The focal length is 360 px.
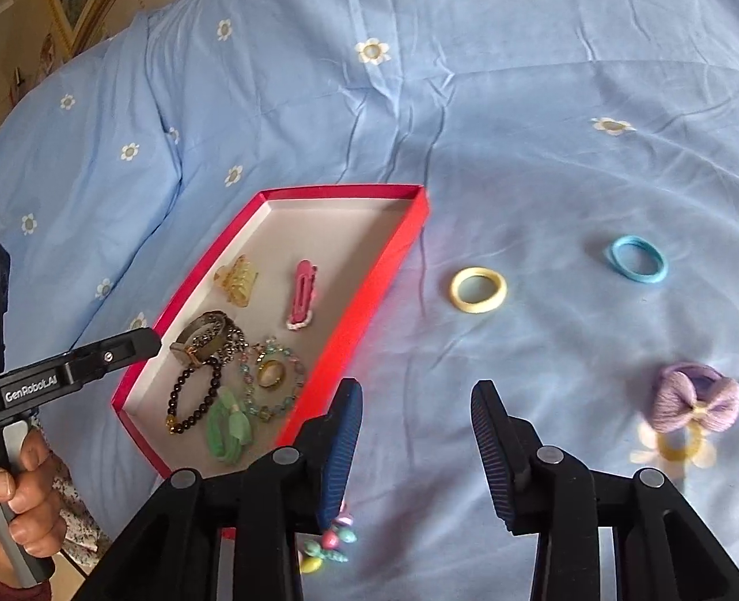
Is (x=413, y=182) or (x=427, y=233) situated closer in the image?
(x=427, y=233)

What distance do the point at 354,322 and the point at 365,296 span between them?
1.9 cm

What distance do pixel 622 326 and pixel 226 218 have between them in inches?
19.97

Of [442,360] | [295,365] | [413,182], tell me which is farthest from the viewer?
[413,182]

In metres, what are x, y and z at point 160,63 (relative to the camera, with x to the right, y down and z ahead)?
(-0.515, -0.546, 0.588)

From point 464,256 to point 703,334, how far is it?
17.6cm

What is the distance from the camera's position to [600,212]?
211 millimetres

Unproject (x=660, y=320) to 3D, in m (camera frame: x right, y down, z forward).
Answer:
(0.162, 0.012, 0.150)

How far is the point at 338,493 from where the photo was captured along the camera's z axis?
0.078m

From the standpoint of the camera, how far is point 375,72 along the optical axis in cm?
41.2

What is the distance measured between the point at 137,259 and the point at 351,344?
0.602 metres

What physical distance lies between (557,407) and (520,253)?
0.118 m

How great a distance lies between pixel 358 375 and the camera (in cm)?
21.8

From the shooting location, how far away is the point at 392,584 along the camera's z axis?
12.4cm

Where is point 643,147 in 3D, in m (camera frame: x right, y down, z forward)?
(0.242, -0.140, 0.227)

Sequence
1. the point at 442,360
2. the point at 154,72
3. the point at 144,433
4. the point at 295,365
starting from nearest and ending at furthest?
the point at 442,360, the point at 295,365, the point at 144,433, the point at 154,72

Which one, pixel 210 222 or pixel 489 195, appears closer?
pixel 489 195

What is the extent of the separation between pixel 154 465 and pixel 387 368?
18.6 centimetres

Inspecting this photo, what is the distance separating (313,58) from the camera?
44.3 cm

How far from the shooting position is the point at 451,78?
386 millimetres

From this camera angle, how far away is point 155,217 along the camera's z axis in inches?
26.03

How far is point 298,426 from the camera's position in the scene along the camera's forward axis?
18.9cm

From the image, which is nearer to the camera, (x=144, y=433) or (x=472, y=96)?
(x=144, y=433)
